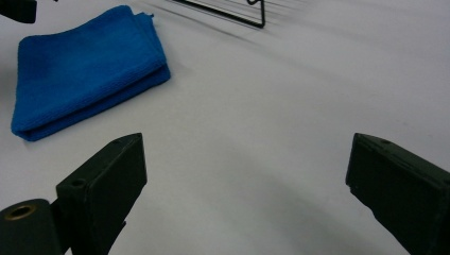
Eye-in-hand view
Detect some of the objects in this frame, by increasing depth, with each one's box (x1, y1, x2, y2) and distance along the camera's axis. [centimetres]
blue folded towel: [12, 6, 170, 141]; 23.4 cm
black wire rack: [171, 0, 265, 29]; 26.3 cm

